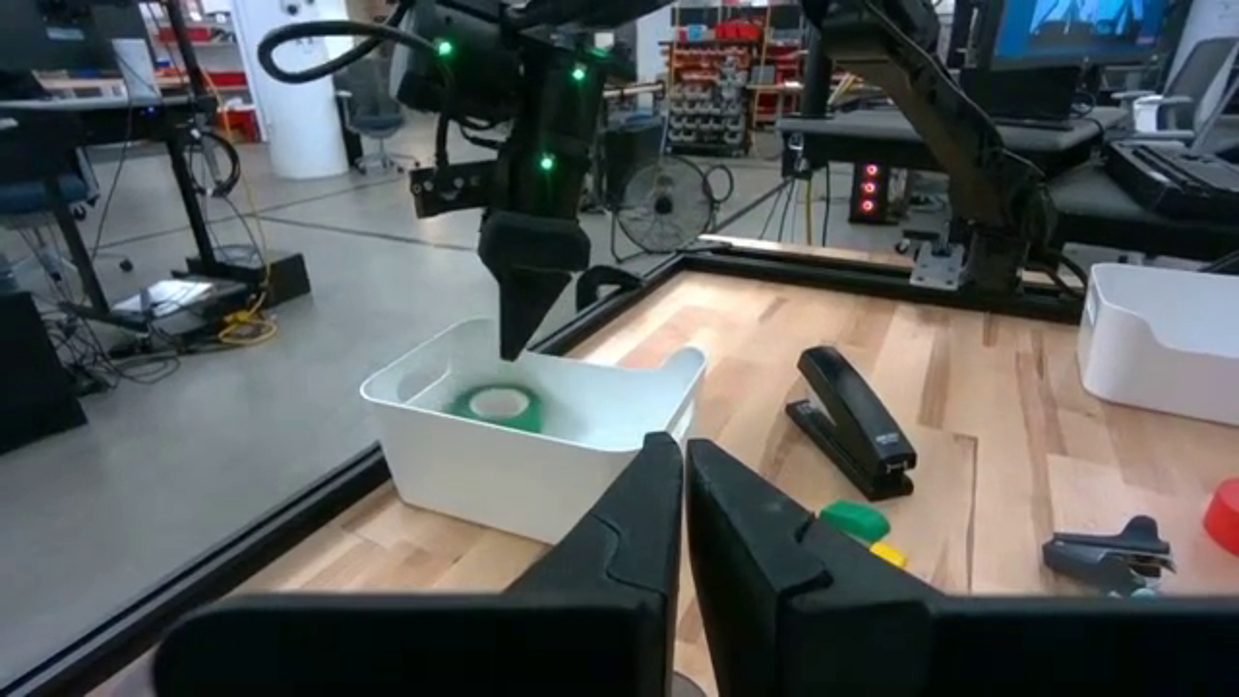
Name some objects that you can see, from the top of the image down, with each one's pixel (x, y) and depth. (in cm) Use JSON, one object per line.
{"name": "office chair", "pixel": [45, 179], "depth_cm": 238.9}
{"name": "black keyboard", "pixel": [1170, 182], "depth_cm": 77.8}
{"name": "white plastic bin", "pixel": [1152, 337], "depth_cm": 46.4}
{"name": "green tape roll", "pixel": [517, 407], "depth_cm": 46.4}
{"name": "black stapler", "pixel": [843, 415], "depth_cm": 43.1}
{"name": "white plastic bin", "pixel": [599, 419], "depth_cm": 46.9}
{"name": "black stapler", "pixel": [1131, 560], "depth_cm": 33.0}

